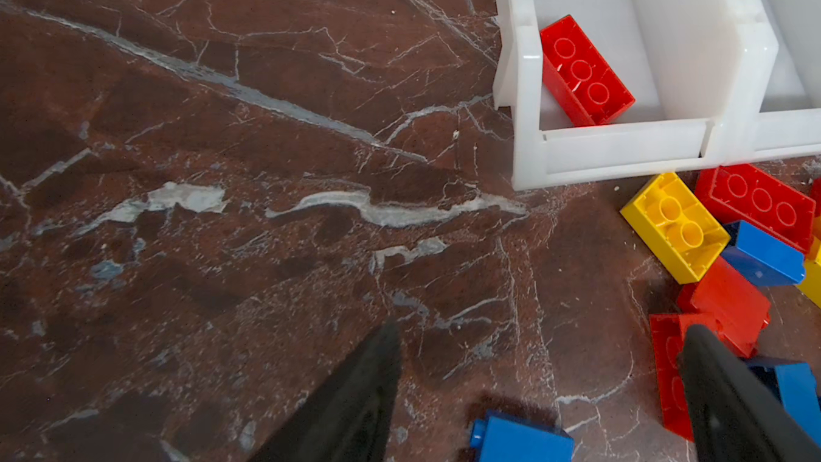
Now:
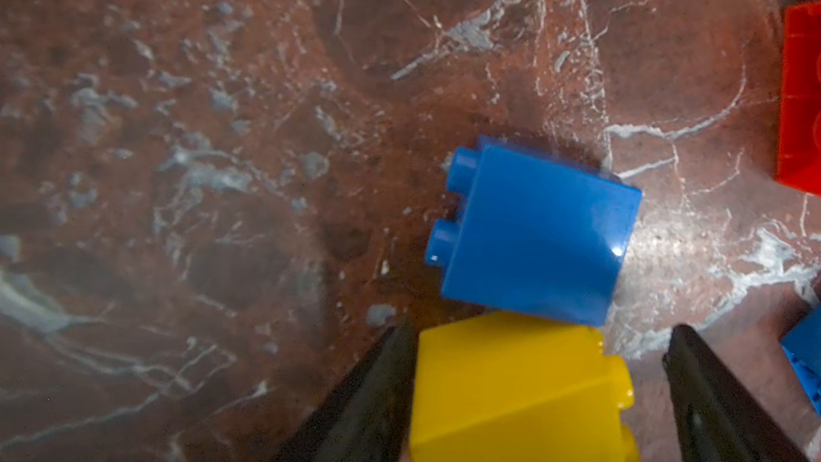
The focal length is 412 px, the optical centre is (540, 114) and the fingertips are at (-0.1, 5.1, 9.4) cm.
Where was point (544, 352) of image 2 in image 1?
out of view
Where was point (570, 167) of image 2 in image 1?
[536, 427]
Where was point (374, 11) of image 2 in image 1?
[437, 342]
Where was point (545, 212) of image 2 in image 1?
[522, 457]
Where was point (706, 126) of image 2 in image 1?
[614, 393]
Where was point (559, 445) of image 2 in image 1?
out of view
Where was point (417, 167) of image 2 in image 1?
[453, 432]
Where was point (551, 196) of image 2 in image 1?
[526, 448]
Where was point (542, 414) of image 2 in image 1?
out of view
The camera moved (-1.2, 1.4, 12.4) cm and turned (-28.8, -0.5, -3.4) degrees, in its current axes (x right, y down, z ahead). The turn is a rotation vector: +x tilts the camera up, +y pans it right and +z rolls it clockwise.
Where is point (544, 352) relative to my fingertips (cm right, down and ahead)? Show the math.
Match in image 1: out of view, so can't triangulate
Depth by eye ≈ 8.7 cm
Right of the camera ≈ 0.1 cm
Down from the camera ≈ 4.7 cm
From the fingertips = (right, down, depth) - fingertips = (0.1, 4.7, 8.7) - (-0.1, 5.1, 9.4) = (0.2, -0.4, -0.7) cm
If I closed now, would that point be between the fingertips? yes
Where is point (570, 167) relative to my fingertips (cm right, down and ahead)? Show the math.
Match in image 1: (536, 427)
Lens distortion: small
Without the rotation = (536, 427) rotated by (28.8, 0.5, 3.4) degrees = (531, 175)
Parallax in x = 531 - 570 = -39 px
Pixels from centre = 531 - 540 = -9 px
Depth = (focal length * move right - pixels from centre * move ahead) / parallax = (412 * (-1.2) - (-9) * 12.4) / (-39) = (-494.4 - (-111.6)) / (-39) = -382.8 / (-39) = 9.8 cm
Right of the camera = (x - centre x) * depth / focal length = (570 - 540) * 9.8 / 412 = 0.7 cm
Down from the camera = (y - centre y) * depth / focal length = (167 - 114) * 9.8 / 412 = 1.3 cm
From the fingertips = (right, down, depth) - fingertips = (0.7, 1.3, 9.8) - (-0.1, 5.1, 9.4) = (0.8, -3.8, 0.4) cm
If I closed now, would that point be between the fingertips? no
